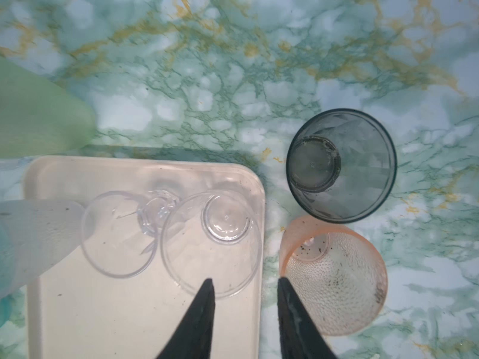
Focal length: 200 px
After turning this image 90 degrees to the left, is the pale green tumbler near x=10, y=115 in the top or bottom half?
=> bottom
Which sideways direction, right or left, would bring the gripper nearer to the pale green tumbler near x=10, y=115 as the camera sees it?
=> left
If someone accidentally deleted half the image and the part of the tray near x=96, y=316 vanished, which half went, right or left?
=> left
